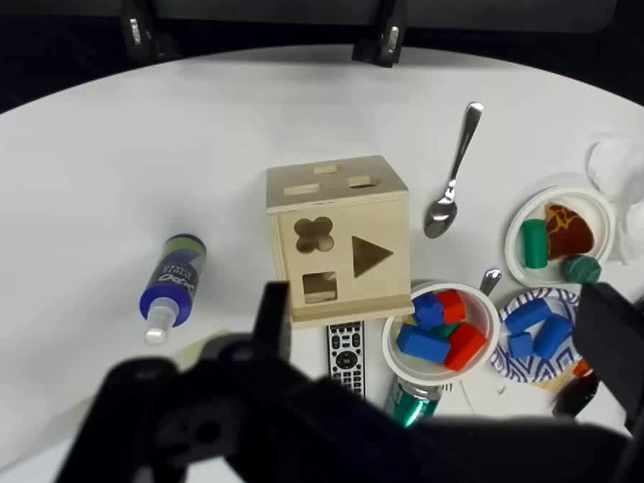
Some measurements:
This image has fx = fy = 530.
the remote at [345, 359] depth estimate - 28.9 in
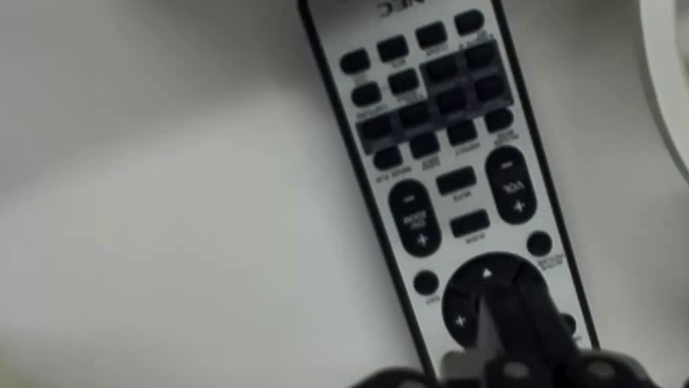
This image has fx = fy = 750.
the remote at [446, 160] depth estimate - 7.8 in
